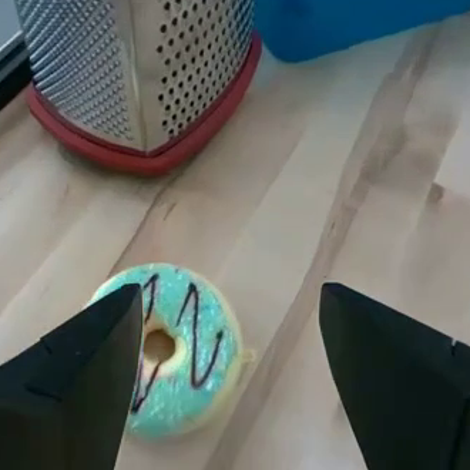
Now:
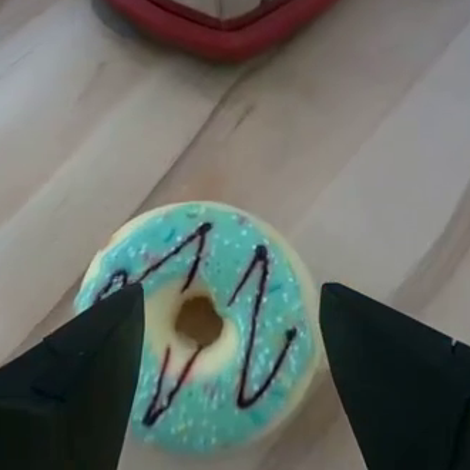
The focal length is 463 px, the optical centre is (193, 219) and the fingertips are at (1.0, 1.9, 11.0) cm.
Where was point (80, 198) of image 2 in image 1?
[62, 280]
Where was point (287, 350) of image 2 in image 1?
[219, 346]
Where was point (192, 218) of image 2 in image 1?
[145, 273]
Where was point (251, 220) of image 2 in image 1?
[183, 269]
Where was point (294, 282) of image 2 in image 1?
[216, 303]
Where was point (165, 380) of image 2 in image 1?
[142, 380]
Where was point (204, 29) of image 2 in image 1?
[135, 158]
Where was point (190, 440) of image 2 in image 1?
[164, 418]
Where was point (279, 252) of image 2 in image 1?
[204, 286]
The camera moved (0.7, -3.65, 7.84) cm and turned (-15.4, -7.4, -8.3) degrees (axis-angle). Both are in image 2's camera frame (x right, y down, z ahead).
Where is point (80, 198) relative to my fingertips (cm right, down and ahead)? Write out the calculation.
In image 1: (62, 280)
Lens distortion: small
Corrected for the turn = (62, 280) rotated by (15.4, 7.4, 8.3) degrees = (126, 140)
Shift in y = 140 - 198 = -58 px
Pixels from centre = 140 - 219 = -79 px
Depth = (focal length * move down - pixels from centre * move ahead) / shift = (463 * (-3.65) - (-79) * 7.84) / (-58) = (-1689.95 - (-619.36)) / (-58) = -1070.59 / (-58) = 18.5 cm
Right of the camera = (x - centre x) * depth / focal length = (80 - 193) * 18.5 / 463 = -4.5 cm
Down from the camera = (y - centre y) * depth / focal length = (198 - 219) * 18.5 / 463 = -0.8 cm
From the fingertips = (right, down, depth) - fingertips = (-4.5, -0.8, 18.5) - (1.0, 1.9, 11.0) = (-5.5, -2.7, 7.5) cm
Would the fingertips close on that exact spot? no
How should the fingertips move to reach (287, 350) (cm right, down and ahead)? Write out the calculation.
In image 1: (219, 346)
Lens distortion: small
Corrected for the turn = (219, 346) rotated by (15.4, 7.4, 8.3) degrees = (268, 226)
Shift in y = 226 - 350 = -124 px
Pixels from centre = 226 - 219 = 7 px
Depth = (focal length * move down - pixels from centre * move ahead) / shift = (463 * (-3.65) - 7 * 7.84) / (-124) = (-1689.95 - 54.88) / (-124) = -1744.83 / (-124) = 14.1 cm
Right of the camera = (x - centre x) * depth / focal length = (287 - 193) * 14.1 / 463 = 2.9 cm
Down from the camera = (y - centre y) * depth / focal length = (350 - 219) * 14.1 / 463 = 4.0 cm
From the fingertips = (right, down, depth) - fingertips = (2.9, 4.0, 14.1) - (1.0, 1.9, 11.0) = (1.9, 2.1, 3.1) cm
Would the fingertips close on that exact spot? no
